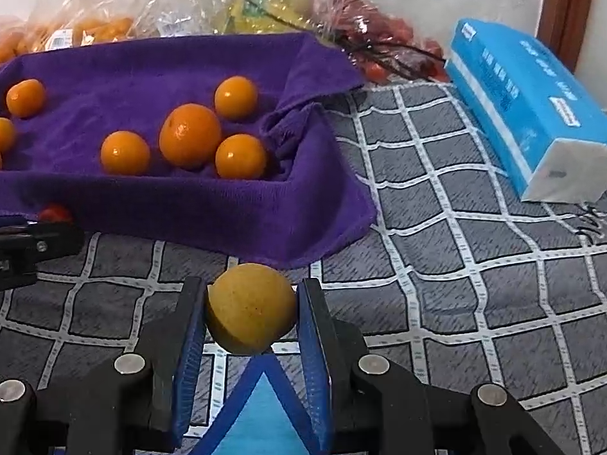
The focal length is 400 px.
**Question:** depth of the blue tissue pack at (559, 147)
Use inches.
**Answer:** Around 6.9 inches.

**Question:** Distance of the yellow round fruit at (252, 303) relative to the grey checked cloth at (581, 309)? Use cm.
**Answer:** 18.1 centimetres or so.

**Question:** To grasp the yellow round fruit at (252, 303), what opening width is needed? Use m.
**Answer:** Close to 0.027 metres.

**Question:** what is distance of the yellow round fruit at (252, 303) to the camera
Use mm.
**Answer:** 106 millimetres, roughly.

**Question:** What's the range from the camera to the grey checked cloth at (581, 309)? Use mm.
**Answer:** Around 147 millimetres.

